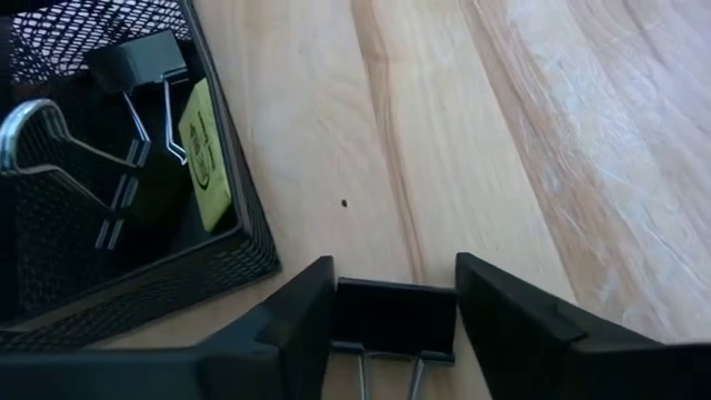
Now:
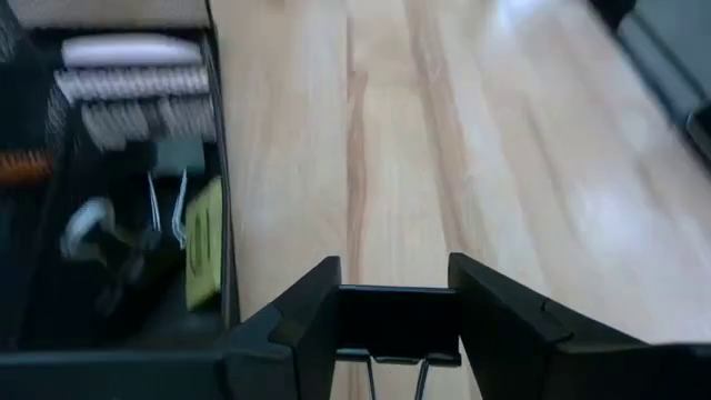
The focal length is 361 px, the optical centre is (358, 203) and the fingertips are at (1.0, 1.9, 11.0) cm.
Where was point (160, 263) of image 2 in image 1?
[167, 185]
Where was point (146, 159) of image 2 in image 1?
[115, 72]
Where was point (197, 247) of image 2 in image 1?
[199, 157]
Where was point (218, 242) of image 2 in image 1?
[218, 148]
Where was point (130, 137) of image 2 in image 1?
[85, 46]
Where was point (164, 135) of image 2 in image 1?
[126, 34]
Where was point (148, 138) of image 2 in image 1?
[108, 43]
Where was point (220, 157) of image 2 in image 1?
[201, 56]
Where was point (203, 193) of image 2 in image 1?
[192, 100]
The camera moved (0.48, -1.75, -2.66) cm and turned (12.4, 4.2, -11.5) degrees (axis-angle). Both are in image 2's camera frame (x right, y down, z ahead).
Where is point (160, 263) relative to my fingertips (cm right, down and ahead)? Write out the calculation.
Same point in image 1: (167, 185)
Lens distortion: small
With the camera's turn undone = (167, 185) rotated by (-12.4, -4.2, 11.5) degrees = (131, 222)
Parallax in y = 222 − 263 = -41 px
Pixels from centre = 222 − 203 = 19 px
Depth = (focal length × move down − pixels from centre × move ahead) / parallax = (361 × (-1.75) − 19 × (-2.66)) / (-41) = (-631.75 − (-50.54)) / (-41) = -581.21 / (-41) = 14.2 cm
Right of the camera = (x − centre x) × depth / focal length = (160 − 358) × 14.2 / 361 = -7.8 cm
Down from the camera = (y − centre y) × depth / focal length = (263 − 203) × 14.2 / 361 = 2.4 cm
Offset = (right, down, depth) − fingertips = (-7.8, 2.4, 14.2) − (1.0, 1.9, 11.0) = (-8.8, 0.5, 3.2) cm
Is that point where the fingertips would close? no
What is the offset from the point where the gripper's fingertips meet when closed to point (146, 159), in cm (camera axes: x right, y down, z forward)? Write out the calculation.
Same point in image 1: (115, 72)
Lens distortion: small
With the camera's turn undone = (115, 72) rotated by (-12.4, -4.2, 11.5) degrees = (116, 104)
Parallax in y = 104 − 159 = -55 px
Pixels from centre = 104 − 203 = -99 px
Depth = (focal length × move down − pixels from centre × move ahead) / parallax = (361 × (-1.75) − (-99) × (-2.66)) / (-55) = (-631.75 − 263.34) / (-55) = -895.09 / (-55) = 16.3 cm
Right of the camera = (x − centre x) × depth / focal length = (146 − 358) × 16.3 / 361 = -9.6 cm
Down from the camera = (y − centre y) × depth / focal length = (159 − 203) × 16.3 / 361 = -2.0 cm
Offset = (right, down, depth) − fingertips = (-9.6, -2.0, 16.3) − (1.0, 1.9, 11.0) = (-10.6, -3.9, 5.3) cm
Is that point where the fingertips would close? no
